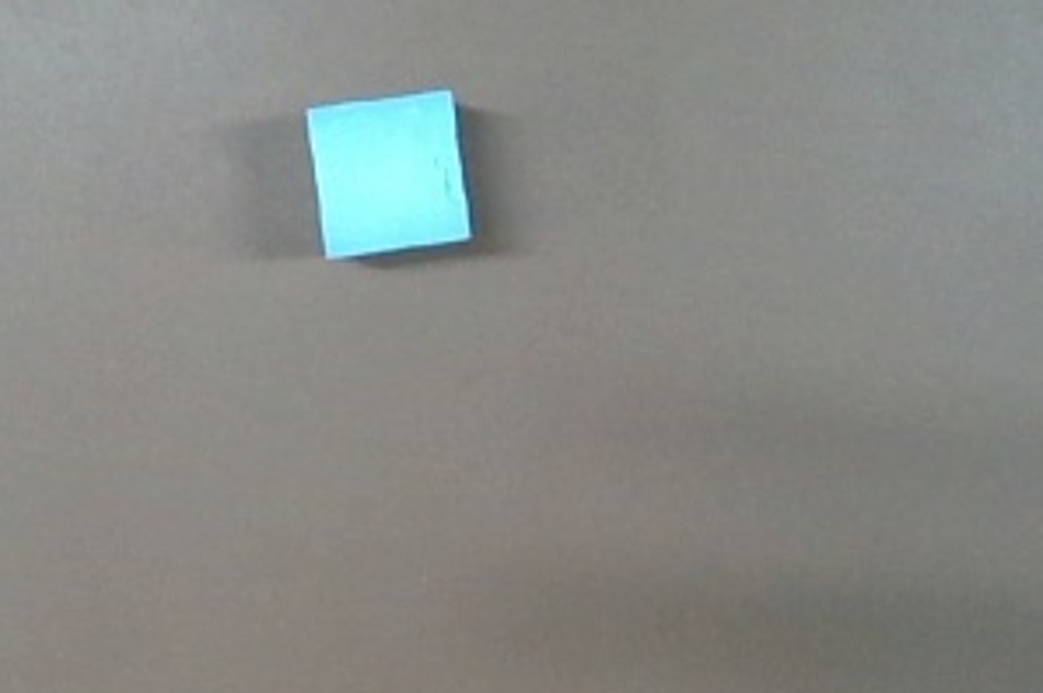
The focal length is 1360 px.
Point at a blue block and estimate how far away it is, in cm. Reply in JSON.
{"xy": [390, 155], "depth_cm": 54.1}
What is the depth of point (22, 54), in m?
0.604
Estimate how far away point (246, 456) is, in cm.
62.5
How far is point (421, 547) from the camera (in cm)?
62.7
